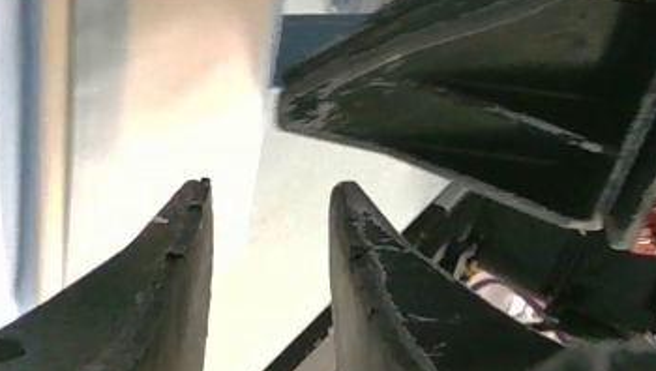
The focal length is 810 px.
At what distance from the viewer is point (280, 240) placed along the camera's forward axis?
0.323 metres

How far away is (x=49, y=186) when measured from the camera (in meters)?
0.172

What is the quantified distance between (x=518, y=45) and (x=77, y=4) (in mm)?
93

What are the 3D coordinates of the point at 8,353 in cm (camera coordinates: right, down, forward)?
(-2.9, 1.5, 7.2)

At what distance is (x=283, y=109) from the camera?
197mm

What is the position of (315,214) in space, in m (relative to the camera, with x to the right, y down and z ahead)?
(-0.006, 0.011, 0.343)

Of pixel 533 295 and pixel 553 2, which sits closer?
pixel 553 2

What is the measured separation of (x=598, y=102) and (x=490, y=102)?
24 mm

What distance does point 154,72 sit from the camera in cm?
18.1

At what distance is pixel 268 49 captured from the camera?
0.214m

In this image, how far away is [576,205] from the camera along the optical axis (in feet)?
0.623

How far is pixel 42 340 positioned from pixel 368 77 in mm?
123

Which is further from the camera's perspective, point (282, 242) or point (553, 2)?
point (282, 242)

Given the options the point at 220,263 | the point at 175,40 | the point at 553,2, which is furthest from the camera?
the point at 220,263

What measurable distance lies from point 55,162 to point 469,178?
9.5 centimetres

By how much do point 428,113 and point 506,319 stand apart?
109 mm

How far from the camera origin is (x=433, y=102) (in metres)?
0.189

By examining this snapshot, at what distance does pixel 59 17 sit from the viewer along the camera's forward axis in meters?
0.150

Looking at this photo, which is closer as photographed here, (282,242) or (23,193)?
(23,193)

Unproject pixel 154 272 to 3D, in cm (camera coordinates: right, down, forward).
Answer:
(-2.1, 1.0, 9.9)

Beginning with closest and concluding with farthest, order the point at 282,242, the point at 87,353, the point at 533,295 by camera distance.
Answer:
the point at 87,353
the point at 282,242
the point at 533,295

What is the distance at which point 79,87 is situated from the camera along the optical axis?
0.164 m

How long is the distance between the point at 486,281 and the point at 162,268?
49.4cm
